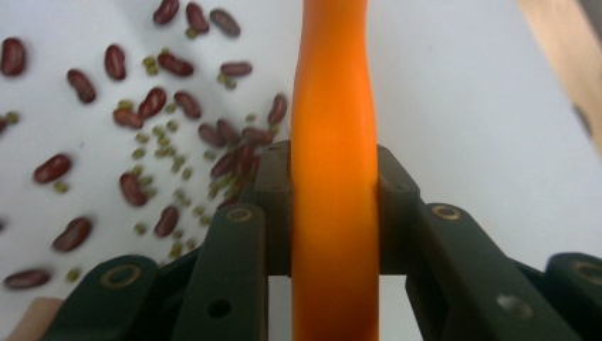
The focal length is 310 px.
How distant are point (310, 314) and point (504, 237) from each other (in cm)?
19.6

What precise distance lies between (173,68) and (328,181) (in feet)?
0.40

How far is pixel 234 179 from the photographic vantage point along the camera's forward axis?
15.7 cm

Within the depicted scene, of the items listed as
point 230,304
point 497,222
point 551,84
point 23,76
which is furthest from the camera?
point 551,84

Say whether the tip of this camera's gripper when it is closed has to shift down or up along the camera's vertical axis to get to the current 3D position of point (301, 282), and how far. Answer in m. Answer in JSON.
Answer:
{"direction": "down", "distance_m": 0.019}

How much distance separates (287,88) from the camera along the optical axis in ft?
0.56

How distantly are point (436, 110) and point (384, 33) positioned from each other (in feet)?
0.20

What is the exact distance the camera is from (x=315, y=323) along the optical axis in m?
0.07

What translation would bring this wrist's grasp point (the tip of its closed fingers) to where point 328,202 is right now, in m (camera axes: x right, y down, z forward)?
(-0.003, 0.000, -0.046)

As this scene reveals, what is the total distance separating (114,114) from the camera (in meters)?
0.14

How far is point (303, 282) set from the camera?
0.07 m

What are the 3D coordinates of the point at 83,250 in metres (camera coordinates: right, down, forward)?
(-0.097, 0.036, 0.136)

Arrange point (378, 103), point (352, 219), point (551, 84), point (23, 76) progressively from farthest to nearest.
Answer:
point (551, 84), point (378, 103), point (23, 76), point (352, 219)

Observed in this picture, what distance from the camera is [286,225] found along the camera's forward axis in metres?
0.07

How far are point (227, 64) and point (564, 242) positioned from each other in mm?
265

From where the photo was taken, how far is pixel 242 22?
0.17 metres

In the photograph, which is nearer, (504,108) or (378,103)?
(378,103)

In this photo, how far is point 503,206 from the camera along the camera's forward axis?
211 mm

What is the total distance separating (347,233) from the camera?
6.7cm

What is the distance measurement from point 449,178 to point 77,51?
0.22 m

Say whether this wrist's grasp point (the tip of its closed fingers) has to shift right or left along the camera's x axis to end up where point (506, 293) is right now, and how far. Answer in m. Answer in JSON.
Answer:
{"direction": "right", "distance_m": 0.023}

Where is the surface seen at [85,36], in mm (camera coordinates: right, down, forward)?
(-100, -63, 143)

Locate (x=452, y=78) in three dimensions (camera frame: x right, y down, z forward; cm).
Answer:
(10.2, -6.2, 20.7)

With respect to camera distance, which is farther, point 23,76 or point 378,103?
point 378,103

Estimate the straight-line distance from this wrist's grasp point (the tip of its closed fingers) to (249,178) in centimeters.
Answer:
5.8

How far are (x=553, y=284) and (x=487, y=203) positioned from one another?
17.2 cm

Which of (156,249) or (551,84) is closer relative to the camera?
(156,249)
